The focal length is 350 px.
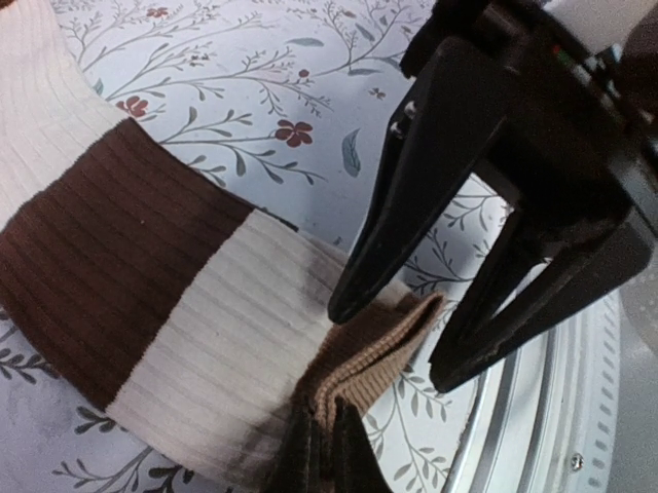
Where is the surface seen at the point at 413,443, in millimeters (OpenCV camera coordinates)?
(31, 71, 107)

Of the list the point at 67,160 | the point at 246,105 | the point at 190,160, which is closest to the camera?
the point at 67,160

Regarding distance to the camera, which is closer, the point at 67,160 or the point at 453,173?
the point at 453,173

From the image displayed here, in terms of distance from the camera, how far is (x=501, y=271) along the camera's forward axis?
11.4 cm

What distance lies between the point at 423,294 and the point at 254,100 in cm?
11.4

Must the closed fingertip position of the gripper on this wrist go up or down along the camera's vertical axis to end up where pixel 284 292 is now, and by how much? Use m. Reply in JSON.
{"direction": "up", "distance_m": 0.036}

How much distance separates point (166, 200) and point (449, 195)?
86mm

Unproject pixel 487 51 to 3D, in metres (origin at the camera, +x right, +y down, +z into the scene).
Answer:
(0.043, -0.051, 0.077)

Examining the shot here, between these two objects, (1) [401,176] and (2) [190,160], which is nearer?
(1) [401,176]

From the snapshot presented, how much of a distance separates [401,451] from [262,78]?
17.4 cm

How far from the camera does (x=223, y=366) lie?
0.090 meters

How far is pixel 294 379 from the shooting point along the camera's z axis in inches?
3.77

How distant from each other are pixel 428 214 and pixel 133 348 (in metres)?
0.084

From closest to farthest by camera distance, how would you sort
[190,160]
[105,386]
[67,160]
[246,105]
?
[105,386] < [67,160] < [190,160] < [246,105]

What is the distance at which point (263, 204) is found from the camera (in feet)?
0.422

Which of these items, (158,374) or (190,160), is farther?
(190,160)

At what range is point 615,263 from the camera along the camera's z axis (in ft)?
0.234

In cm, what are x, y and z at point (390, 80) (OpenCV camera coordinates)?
(4.0, -10.1, 20.1)

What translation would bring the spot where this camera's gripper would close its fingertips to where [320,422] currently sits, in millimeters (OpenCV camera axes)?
(-2, -5, -11)

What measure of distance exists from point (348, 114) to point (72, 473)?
187 mm

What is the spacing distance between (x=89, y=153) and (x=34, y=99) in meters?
0.050

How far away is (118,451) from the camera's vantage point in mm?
75

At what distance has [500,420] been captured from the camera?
12.3 cm

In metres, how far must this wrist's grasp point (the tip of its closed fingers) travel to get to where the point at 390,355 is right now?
0.026

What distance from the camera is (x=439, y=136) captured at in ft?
0.241

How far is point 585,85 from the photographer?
65 millimetres

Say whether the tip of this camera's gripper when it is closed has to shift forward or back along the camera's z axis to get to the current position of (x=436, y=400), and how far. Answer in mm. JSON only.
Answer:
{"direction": "forward", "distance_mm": 24}
